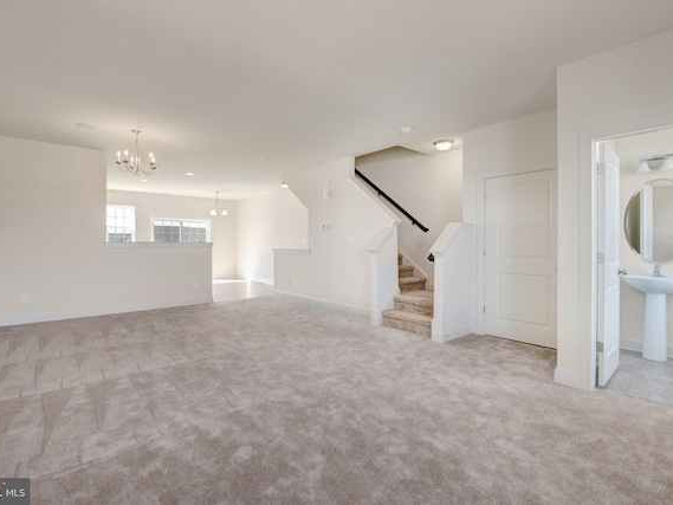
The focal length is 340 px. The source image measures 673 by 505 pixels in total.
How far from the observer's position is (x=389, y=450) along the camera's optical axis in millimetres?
1906

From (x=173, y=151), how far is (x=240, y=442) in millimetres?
4920

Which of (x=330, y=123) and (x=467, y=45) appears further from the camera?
(x=330, y=123)

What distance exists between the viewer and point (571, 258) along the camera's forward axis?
2856 millimetres

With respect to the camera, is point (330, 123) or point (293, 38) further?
point (330, 123)

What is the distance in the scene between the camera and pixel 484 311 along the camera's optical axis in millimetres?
4338

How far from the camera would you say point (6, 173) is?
15.2 ft

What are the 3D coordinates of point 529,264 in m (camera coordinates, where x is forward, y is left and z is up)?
(3.94, -2.21, -0.14)

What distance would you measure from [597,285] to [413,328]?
6.86ft

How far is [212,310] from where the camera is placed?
586 centimetres

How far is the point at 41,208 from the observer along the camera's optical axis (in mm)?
4895

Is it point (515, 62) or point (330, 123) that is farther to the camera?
point (330, 123)

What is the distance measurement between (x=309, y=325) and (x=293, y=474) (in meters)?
3.09

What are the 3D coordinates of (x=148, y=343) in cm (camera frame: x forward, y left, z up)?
(388, 221, -107)

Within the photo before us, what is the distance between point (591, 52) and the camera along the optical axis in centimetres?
269

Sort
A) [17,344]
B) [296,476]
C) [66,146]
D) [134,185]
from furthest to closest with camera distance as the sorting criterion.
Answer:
[134,185]
[66,146]
[17,344]
[296,476]

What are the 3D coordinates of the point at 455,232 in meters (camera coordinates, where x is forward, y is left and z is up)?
(4.17, -1.45, 0.24)

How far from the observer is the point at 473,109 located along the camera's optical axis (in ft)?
12.2

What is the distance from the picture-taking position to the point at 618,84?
264cm

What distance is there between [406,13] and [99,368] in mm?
3838

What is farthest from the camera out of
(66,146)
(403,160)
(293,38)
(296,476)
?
(403,160)

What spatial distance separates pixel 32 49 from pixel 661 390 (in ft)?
18.2

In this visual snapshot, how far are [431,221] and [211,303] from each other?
446 centimetres
